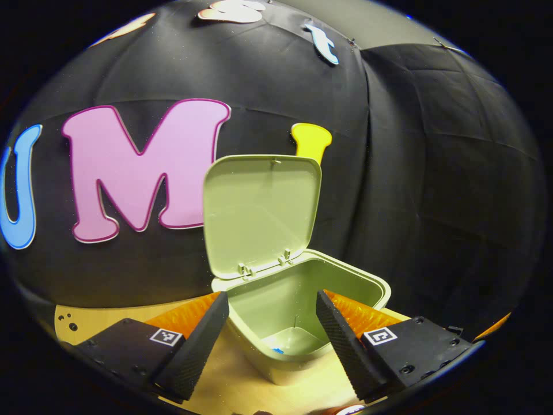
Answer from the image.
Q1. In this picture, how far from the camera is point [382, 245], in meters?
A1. 0.693

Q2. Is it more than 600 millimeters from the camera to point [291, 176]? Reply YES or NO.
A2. NO

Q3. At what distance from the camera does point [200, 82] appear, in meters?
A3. 0.275

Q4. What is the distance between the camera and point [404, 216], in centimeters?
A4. 62.9

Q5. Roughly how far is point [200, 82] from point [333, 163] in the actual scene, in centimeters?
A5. 47.5

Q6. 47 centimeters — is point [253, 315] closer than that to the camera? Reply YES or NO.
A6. YES

